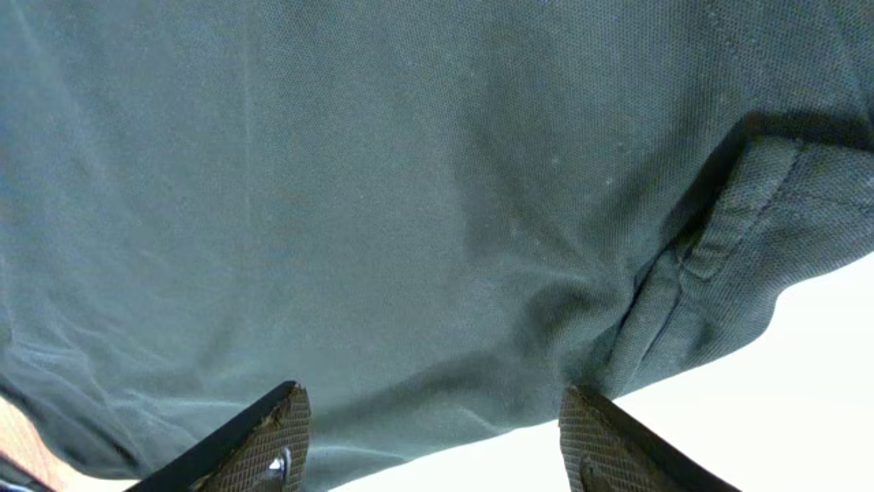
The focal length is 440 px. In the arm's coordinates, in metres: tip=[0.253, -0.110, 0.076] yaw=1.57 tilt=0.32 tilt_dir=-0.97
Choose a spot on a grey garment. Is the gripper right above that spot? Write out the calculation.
Grey garment: pixel (434, 207)
Going straight down, the gripper lands at: (496, 208)
Offset right in the picture ≈ -0.024 m
Offset up in the picture ≈ -0.004 m
Picture right, in the arm's axes = (cos(yaw), sin(yaw)) = (cos(1.57), sin(1.57)) = (0.001, 1.000)
Picture up, in the arm's axes = (-sin(yaw), cos(yaw)) = (-1.000, 0.001)
Move = offset right × picture right + offset up × picture up = -0.024 × (0.001, 1.000) + (-0.004) × (-1.000, 0.001) = (0.004, -0.024) m
Target = tip + move = (0.253, -0.110) + (0.004, -0.024) = (0.257, -0.134) m
Length of the move = √(0.004² + (-0.024)²) = 0.024 m
Lined up (within 0.02 m)? 0.024 ≥ 0.02, so no
